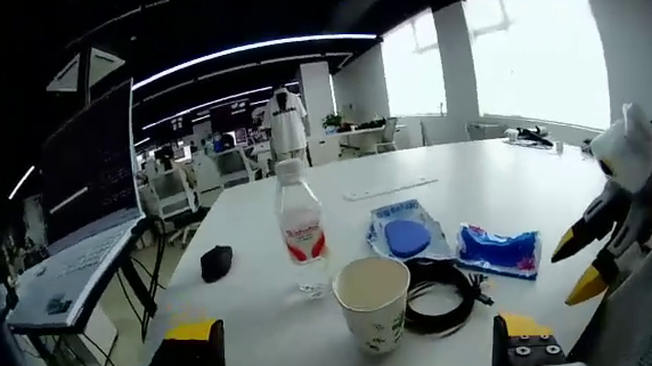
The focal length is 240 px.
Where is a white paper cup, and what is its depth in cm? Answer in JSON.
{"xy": [371, 285], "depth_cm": 23.8}
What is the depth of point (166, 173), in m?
2.01
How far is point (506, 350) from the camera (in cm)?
6.6
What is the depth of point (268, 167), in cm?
307.6
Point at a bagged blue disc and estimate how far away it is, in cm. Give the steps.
Pixel: (406, 236)
Endpoints: (385, 239), (430, 239)
Apparent size = 430 - 385 = 45 px
Real size ≈ 7.6 cm
Depth = focal length * real size / apparent size = 240 * 7.6 / 45 = 40.5 cm
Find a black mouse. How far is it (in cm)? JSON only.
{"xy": [217, 261], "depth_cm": 36.9}
